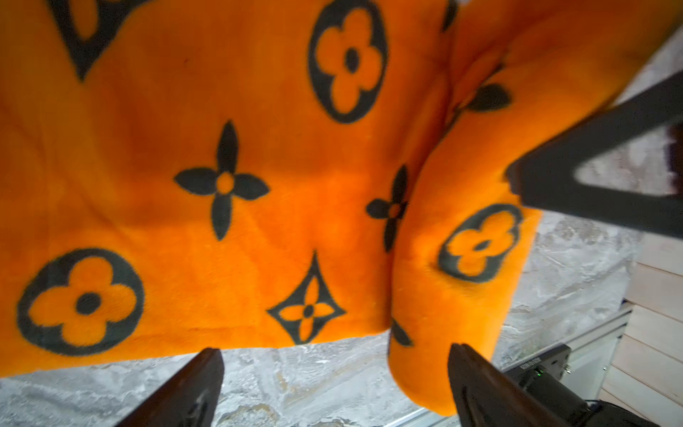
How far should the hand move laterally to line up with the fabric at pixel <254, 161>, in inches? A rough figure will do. left 2 inches
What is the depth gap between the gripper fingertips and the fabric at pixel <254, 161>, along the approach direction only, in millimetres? around 76 millimetres
